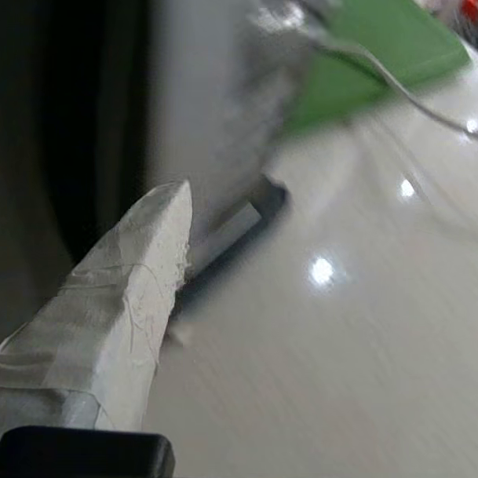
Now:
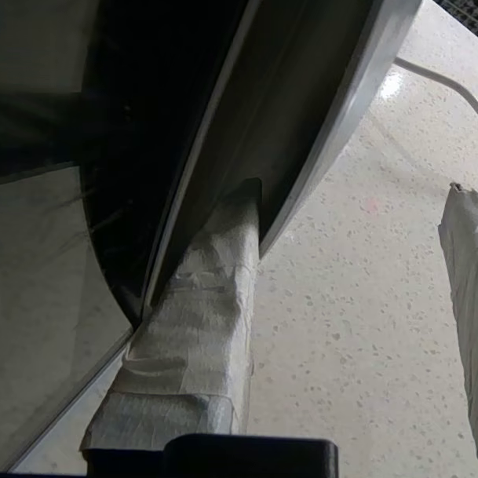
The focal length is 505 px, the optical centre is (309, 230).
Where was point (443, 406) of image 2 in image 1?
[476, 431]
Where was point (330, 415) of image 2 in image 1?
[374, 427]
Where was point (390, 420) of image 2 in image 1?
[426, 437]
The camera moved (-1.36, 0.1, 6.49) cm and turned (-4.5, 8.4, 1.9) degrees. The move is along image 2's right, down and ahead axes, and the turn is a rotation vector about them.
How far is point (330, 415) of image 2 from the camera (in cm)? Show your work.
Same point in image 1: (374, 427)
Lens distortion: small
With the camera's turn undone = (374, 427) rotated by (4.5, -8.4, -1.9) degrees = (304, 380)
Shift in y = 380 - 415 = -35 px
Pixels from centre = 380 - 230 = 150 px
Depth = (focal length * move down - pixels from centre * move ahead) / shift = (505 * 0.1 - 150 * 6.49) / (-35) = (50.5 - 973.5) / (-35) = -923 / (-35) = 26.4 cm
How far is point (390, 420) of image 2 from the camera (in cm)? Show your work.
Same point in image 1: (426, 437)
Lens distortion: small
With the camera's turn undone = (426, 437) rotated by (4.5, -8.4, -1.9) degrees = (354, 385)
Shift in x = 354 - 390 = -36 px
Pixels from centre = 354 - 309 = 45 px
Depth = (focal length * move right - pixels from centre * move ahead) / shift = (505 * (-1.36) - 45 * 6.49) / (-36) = (-686.8 - 292.05) / (-36) = -978.85 / (-36) = 27.2 cm
